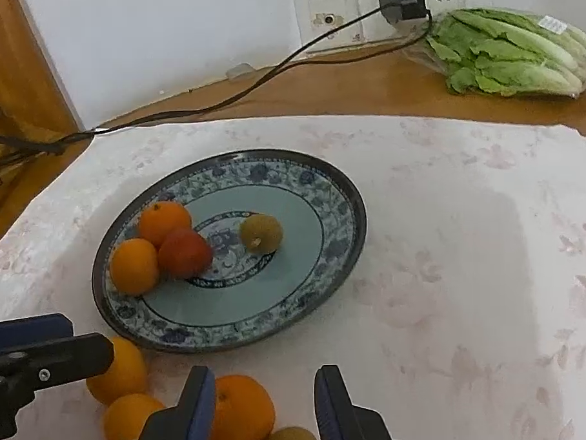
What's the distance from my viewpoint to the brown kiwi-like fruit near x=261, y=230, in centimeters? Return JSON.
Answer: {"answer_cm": 23.1}
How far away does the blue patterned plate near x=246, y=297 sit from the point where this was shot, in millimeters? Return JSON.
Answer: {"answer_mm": 221}
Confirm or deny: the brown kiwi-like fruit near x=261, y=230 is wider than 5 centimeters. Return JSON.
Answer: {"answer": false}
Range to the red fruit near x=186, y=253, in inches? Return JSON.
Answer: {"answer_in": 8.8}
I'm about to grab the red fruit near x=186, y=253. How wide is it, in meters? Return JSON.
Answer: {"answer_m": 0.031}
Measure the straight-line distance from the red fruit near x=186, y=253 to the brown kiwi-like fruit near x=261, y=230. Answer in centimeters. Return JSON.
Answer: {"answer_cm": 4.5}
